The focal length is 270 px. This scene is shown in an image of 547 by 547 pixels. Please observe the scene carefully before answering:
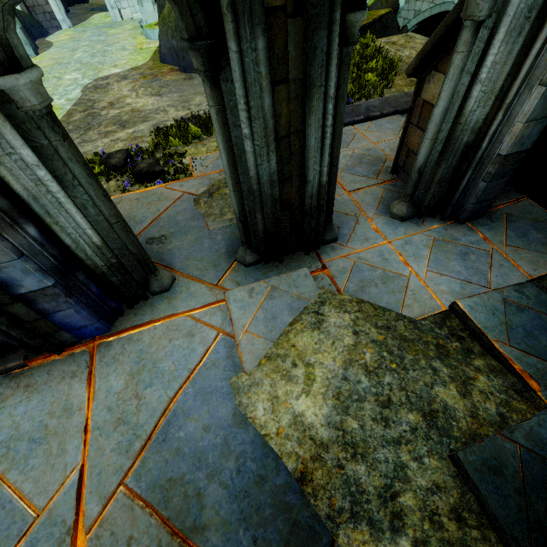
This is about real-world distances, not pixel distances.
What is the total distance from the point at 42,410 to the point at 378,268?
3753 mm

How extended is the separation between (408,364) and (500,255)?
6.75 ft

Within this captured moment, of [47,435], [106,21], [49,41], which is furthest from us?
[106,21]

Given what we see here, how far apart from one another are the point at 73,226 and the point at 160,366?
149 cm

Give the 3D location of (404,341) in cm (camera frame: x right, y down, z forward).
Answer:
(122, 63, 255)

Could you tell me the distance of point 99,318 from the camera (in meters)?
2.88

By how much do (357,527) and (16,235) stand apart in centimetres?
320

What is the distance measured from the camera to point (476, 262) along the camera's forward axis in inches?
127

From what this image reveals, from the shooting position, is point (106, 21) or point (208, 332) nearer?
point (208, 332)

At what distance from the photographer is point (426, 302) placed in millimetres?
2959

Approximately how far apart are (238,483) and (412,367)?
65.7 inches

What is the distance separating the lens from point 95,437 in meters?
2.39

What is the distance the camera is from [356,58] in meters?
6.78

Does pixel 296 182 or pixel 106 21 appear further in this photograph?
pixel 106 21

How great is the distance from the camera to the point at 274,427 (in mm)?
2289

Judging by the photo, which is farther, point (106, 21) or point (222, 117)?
point (106, 21)

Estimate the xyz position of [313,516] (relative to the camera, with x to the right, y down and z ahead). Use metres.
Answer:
(0.29, 1.75, 1.96)

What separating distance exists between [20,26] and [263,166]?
17.9 meters

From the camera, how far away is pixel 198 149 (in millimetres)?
5438

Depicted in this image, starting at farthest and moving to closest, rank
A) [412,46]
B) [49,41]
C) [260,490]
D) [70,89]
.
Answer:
1. [49,41]
2. [70,89]
3. [412,46]
4. [260,490]

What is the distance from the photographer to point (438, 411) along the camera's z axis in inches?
81.4

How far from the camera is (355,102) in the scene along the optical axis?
6484 mm

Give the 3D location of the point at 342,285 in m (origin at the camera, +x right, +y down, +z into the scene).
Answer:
(0.80, 0.13, 3.18)
